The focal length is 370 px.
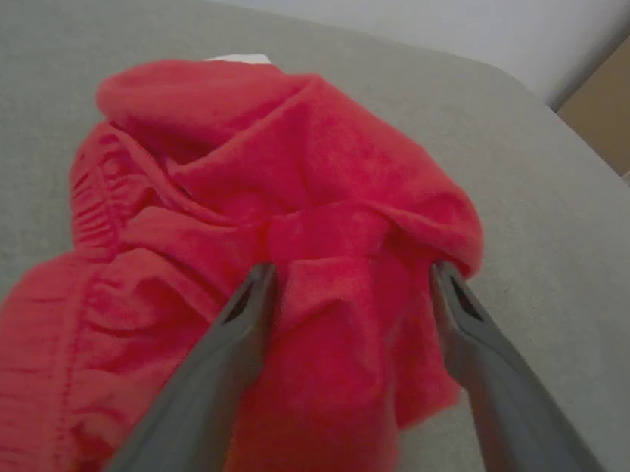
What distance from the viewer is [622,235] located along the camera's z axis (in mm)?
355

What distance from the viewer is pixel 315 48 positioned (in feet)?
1.218

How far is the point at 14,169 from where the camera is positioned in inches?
6.74

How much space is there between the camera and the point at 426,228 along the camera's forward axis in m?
0.105

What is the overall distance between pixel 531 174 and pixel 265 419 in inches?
14.76

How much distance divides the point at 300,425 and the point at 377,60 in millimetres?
407

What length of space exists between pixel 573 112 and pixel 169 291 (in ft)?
3.189

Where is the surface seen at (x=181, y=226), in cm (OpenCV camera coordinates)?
(-4.3, -0.3, 12.7)

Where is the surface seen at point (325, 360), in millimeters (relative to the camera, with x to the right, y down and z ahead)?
(3, 34, 102)

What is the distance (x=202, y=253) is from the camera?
0.124 metres

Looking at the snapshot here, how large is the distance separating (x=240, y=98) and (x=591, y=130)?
923 millimetres

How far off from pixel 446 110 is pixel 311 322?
1.176 feet

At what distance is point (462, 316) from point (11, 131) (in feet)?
0.691

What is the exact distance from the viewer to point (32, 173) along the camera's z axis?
0.173 metres

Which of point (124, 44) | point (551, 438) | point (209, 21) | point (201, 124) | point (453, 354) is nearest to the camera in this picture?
point (551, 438)

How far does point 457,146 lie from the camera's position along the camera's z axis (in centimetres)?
34.2

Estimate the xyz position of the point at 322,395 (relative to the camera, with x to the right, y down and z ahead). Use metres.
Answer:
(0.002, 0.042, 0.101)

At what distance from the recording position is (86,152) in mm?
159

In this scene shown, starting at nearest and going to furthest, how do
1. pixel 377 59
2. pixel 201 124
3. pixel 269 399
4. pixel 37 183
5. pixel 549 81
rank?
pixel 269 399, pixel 201 124, pixel 37 183, pixel 377 59, pixel 549 81

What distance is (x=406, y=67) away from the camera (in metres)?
0.429

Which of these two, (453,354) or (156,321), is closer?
(453,354)

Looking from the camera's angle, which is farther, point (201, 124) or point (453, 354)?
point (201, 124)

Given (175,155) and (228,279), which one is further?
(175,155)
